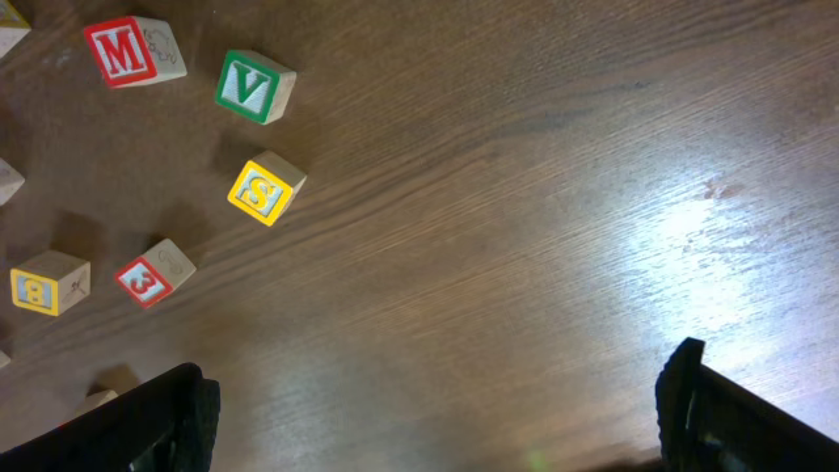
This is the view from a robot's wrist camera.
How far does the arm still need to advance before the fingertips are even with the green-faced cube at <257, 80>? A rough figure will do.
0.17 m

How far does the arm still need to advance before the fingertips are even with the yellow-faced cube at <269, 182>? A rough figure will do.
0.17 m

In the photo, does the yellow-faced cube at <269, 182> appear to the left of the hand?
yes

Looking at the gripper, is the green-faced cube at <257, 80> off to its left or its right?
left

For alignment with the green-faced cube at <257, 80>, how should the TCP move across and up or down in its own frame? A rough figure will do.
left: 0.09 m, up: 0.05 m

